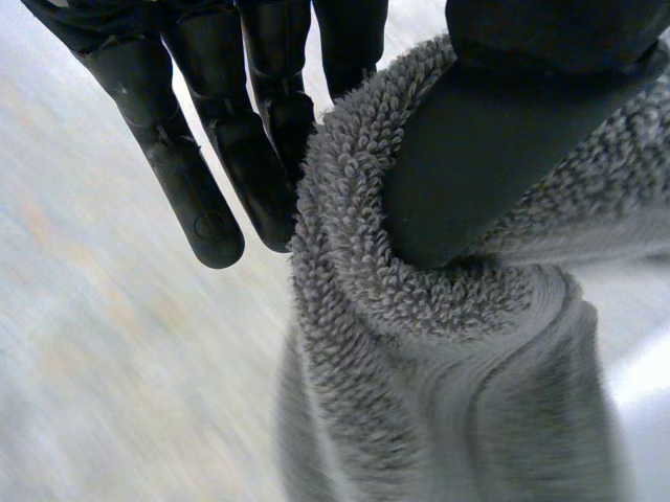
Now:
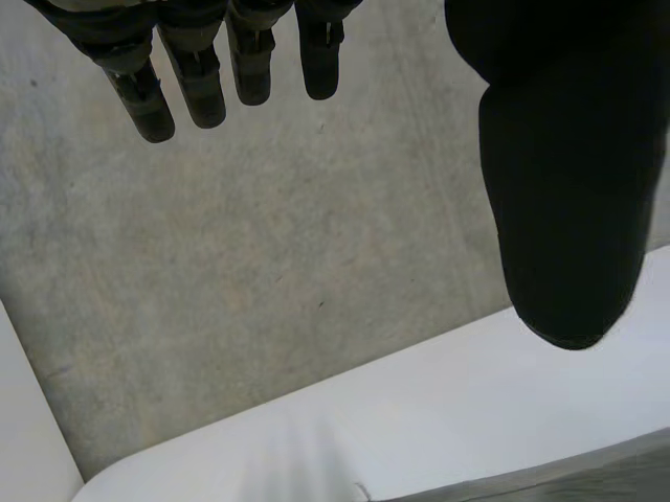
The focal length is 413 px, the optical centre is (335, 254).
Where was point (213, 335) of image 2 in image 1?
out of view
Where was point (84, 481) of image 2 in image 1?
out of view
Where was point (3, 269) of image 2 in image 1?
out of view
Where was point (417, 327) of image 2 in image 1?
out of view
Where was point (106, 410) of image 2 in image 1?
out of view
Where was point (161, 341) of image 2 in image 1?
out of view
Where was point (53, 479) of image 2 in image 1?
out of view
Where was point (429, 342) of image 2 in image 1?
out of view
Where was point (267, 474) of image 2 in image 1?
out of view
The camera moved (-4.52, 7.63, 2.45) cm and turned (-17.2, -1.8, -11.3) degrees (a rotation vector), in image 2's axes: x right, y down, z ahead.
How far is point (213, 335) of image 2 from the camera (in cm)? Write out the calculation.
Same point in image 1: out of view, so can't triangulate
Estimated depth ≈ 53.4 cm
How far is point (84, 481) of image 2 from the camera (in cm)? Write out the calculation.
Same point in image 1: out of view, so can't triangulate
Estimated depth ≈ 51.7 cm
